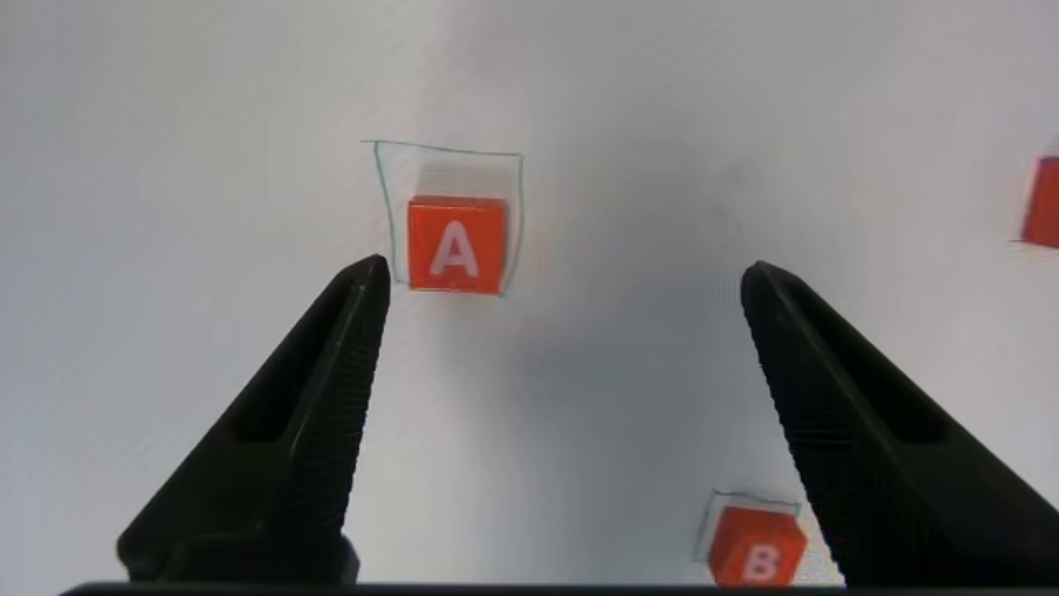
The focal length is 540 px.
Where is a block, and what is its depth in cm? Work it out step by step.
Position in the image: (454, 224)
Edges: (453, 291), (458, 197)
Size in the image = sqrt((458 - 453)^2 + (291 - 197)^2) = 94 px
True size ≈ 3.0 cm
Distance from the camera = focal length * true size / size in the image = 540 * 3.0 / 94 = 17.2 cm
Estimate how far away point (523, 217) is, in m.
0.184
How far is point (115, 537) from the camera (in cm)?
22.1
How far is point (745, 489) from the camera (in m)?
0.221
